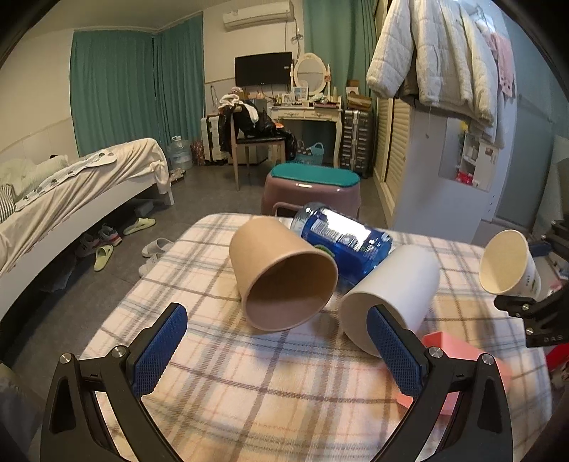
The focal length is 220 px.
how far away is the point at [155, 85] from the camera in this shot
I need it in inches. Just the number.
97.8
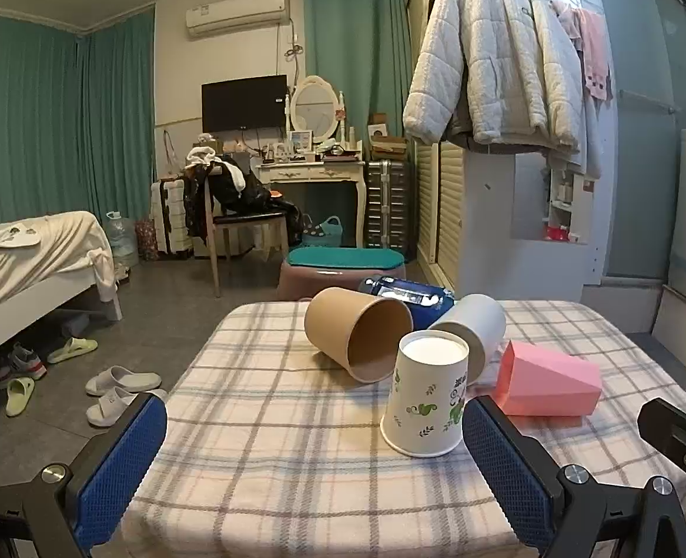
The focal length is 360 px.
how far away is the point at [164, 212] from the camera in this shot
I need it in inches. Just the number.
103.4
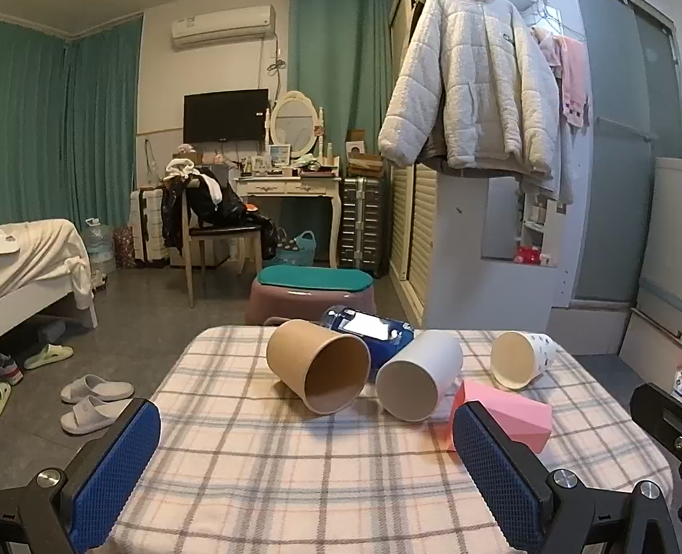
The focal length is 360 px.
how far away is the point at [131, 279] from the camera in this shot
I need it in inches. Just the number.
92.0
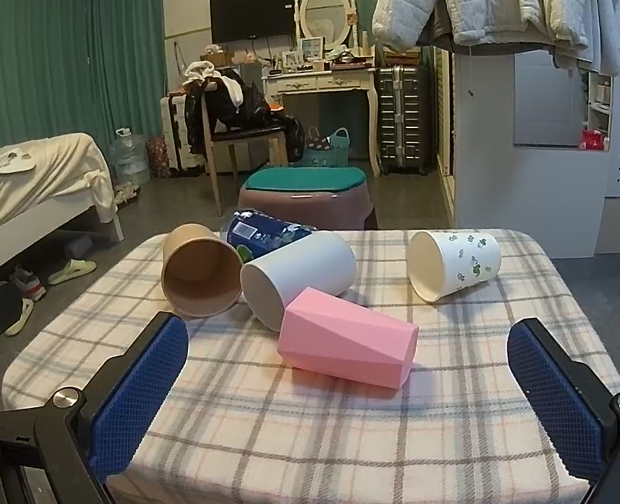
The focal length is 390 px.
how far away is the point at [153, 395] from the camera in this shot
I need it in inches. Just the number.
3.6
